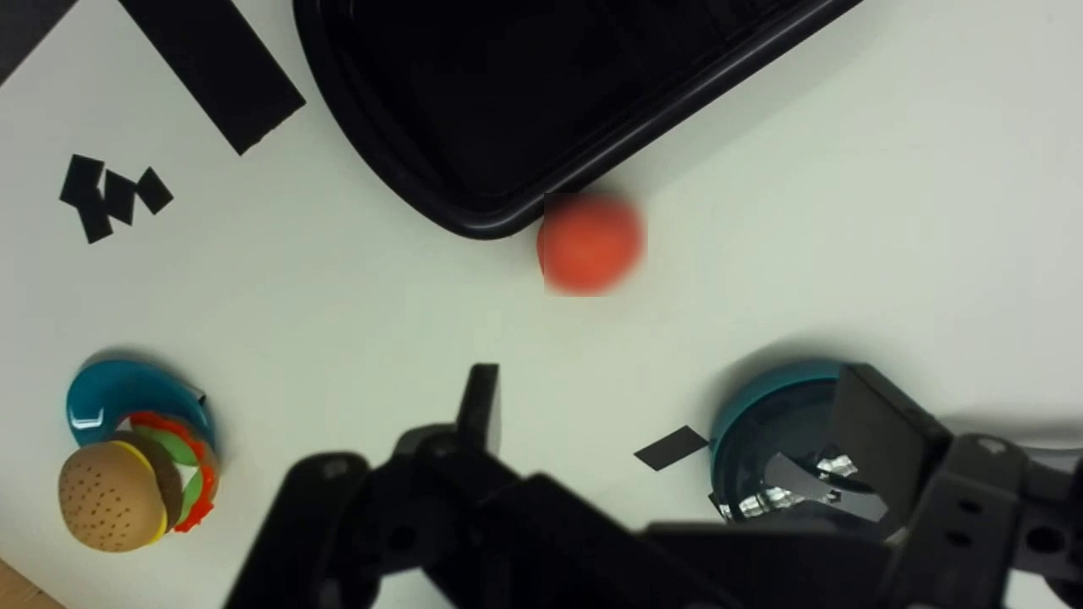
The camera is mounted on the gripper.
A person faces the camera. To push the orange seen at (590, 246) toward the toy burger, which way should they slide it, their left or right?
Right.
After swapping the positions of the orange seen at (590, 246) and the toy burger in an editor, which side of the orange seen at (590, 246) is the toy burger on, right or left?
Right.
